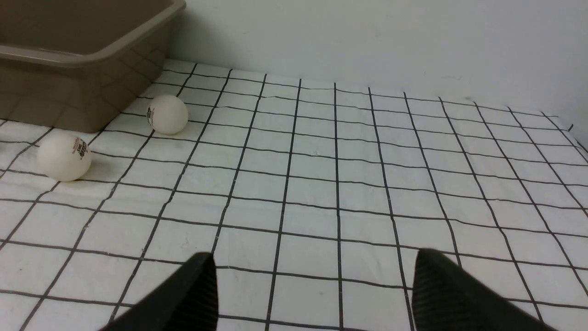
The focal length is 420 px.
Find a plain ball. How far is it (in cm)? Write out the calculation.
Position in the image: (166, 111)
Edges: (147, 111), (187, 118)
Size in the image = √((187 - 147)² + (118 - 111)²) = 41 px
Actual size ≈ 3.9 cm
Depth = focal length × actual size / size in the image = 420 × 3.9 / 41 = 40.0 cm
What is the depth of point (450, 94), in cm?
57.5
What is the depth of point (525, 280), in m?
0.322
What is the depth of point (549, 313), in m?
0.301
